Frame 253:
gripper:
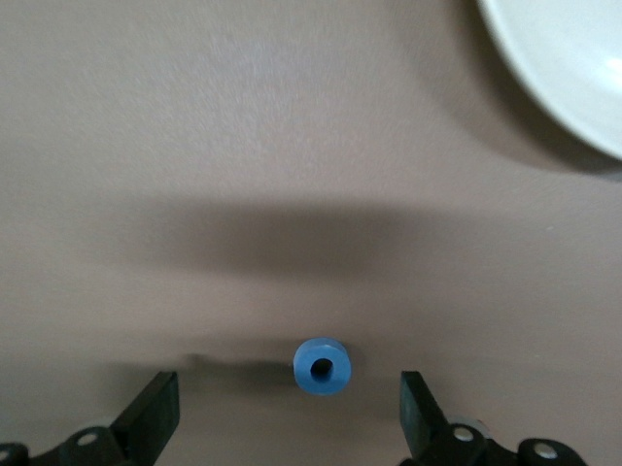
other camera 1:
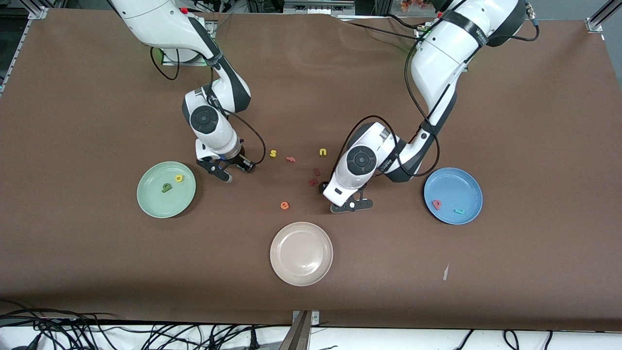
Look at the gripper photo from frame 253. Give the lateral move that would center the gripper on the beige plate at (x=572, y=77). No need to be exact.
Right 11 cm.
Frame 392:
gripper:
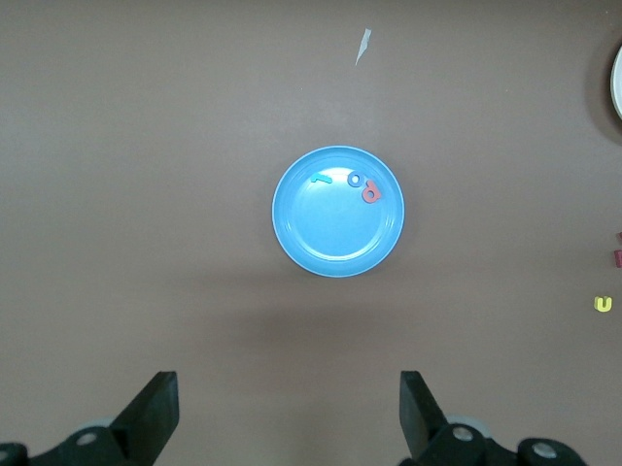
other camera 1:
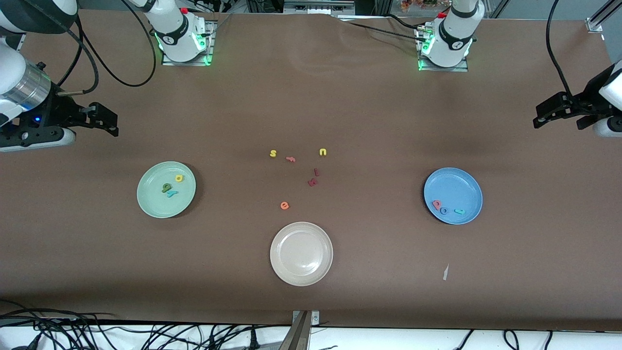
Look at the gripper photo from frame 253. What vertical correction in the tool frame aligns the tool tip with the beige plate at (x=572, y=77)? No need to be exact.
Up 13 cm.
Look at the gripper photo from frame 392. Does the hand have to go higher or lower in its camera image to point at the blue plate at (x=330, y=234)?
Up.
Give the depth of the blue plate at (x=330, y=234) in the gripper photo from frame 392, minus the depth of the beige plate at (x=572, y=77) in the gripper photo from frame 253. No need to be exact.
43 cm.
